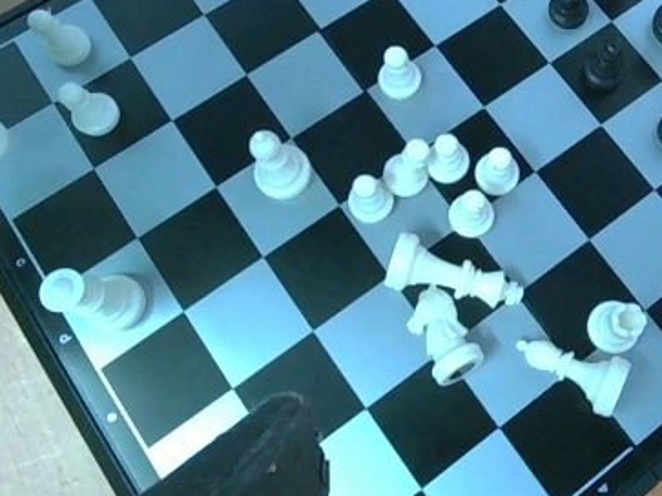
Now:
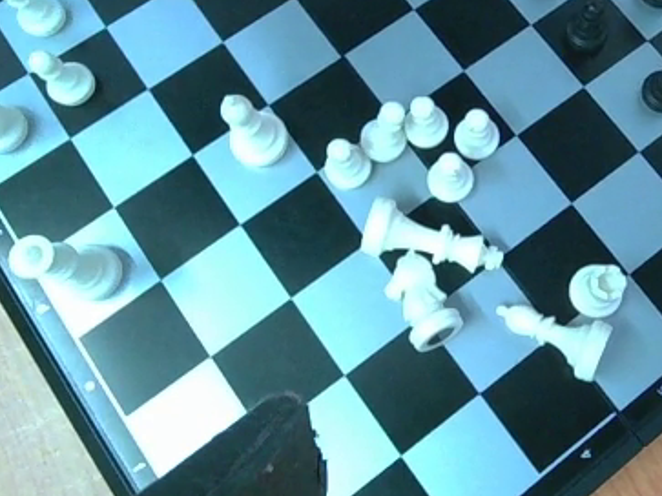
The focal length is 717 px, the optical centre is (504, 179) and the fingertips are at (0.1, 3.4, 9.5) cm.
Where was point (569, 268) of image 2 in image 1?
[588, 304]
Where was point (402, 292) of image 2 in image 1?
[424, 327]
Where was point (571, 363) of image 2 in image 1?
[590, 399]
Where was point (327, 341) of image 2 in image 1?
[348, 374]
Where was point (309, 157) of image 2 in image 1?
[332, 190]
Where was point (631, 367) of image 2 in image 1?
[648, 402]
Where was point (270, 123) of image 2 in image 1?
[295, 156]
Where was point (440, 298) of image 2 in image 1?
[461, 332]
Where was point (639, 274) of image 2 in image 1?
[654, 310]
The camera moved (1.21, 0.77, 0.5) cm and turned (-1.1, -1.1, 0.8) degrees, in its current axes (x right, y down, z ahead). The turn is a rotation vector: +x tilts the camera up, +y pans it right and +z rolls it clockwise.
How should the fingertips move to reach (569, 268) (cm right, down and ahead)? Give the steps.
Same point in image 1: (588, 304)
Lens distortion: small
With the camera's turn undone = (588, 304) rotated by (1.1, 1.1, -0.8) degrees = (603, 289)
Disparity in x = 603 - 569 = 34 px
Pixels from centre = 603 - 504 = 99 px
Depth = (focal length * move right - pixels from centre * move ahead) / disparity = (717 * 1.21 - 99 * 0.5) / 34 = (867.57 - 49.5) / 34 = 818.07 / 34 = 24.1 cm
Right of the camera = (x - centre x) * depth / focal length = (569 - 504) * 24.1 / 717 = 2.2 cm
Down from the camera = (y - centre y) * depth / focal length = (268 - 179) * 24.1 / 717 = 3.0 cm
From the fingertips = (right, down, depth) - fingertips = (2.2, 3.0, 24.1) - (0.1, 3.4, 9.5) = (2.1, -0.4, 14.6) cm
Between the fingers? no
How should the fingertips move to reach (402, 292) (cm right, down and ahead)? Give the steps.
Same point in image 1: (424, 327)
Lens distortion: small
With the camera's turn undone = (424, 327) rotated by (1.1, 1.1, -0.8) degrees = (440, 313)
Disparity in x = 440 - 402 = 38 px
Pixels from centre = 440 - 504 = -64 px
Depth = (focal length * move right - pixels from centre * move ahead) / disparity = (717 * 1.21 - (-64) * 0.5) / 38 = (867.57 - (-32)) / 38 = 899.57 / 38 = 23.7 cm
Right of the camera = (x - centre x) * depth / focal length = (402 - 504) * 23.7 / 717 = -3.4 cm
Down from the camera = (y - centre y) * depth / focal length = (292 - 179) * 23.7 / 717 = 3.7 cm
From the fingertips = (right, down, depth) - fingertips = (-3.4, 3.7, 23.7) - (0.1, 3.4, 9.5) = (-3.5, 0.3, 14.2) cm
Between the fingers? no
